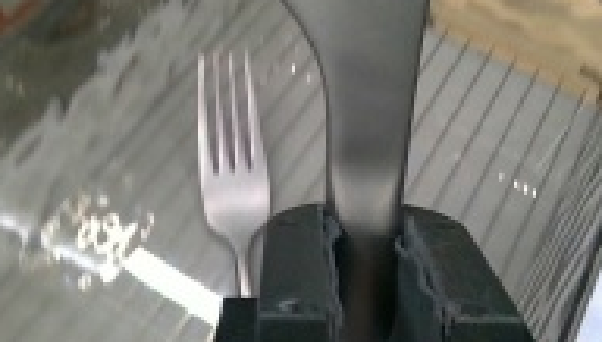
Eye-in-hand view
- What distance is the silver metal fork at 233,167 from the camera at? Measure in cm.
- Somewhere near 24.4 centimetres.
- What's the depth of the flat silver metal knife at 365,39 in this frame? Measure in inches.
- About 3.3 inches from the camera.
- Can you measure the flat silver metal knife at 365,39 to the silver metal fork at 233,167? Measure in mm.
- About 164 millimetres apart.
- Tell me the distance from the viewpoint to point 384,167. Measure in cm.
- About 8.6 centimetres.
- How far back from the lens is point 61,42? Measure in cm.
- Roughly 19.6 centimetres.
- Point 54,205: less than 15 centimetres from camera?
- no
